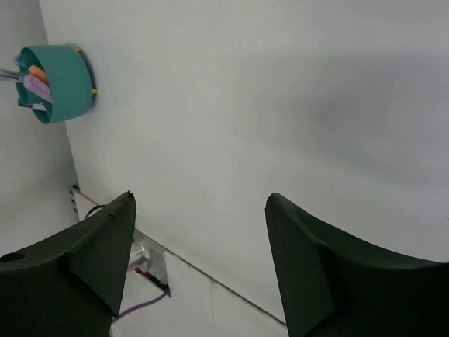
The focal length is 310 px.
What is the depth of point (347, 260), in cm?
6.9
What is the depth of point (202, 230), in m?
0.509
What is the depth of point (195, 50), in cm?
40.1
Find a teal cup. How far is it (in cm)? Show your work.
Location: (62, 63)
Opposite edges: (54, 45), (54, 123)
Apparent size = 123 - 45 = 78 px
True size ≈ 14.4 cm
Depth = focal length × true size / apparent size = 310 × 14.4 / 78 = 57.2 cm
